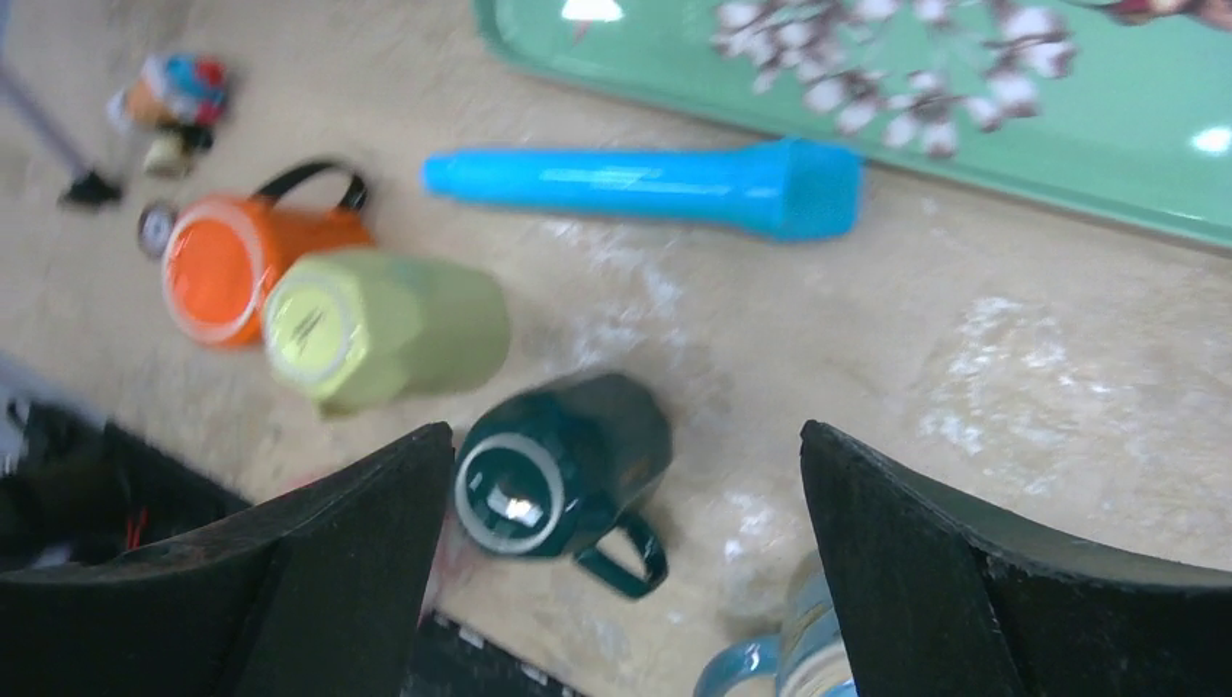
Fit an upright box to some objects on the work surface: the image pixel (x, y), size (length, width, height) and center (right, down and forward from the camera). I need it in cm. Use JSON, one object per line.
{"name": "light green cup", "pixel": [353, 328], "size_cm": [7.3, 7.0, 11.1], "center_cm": [-10.9, -1.0, 33.3]}

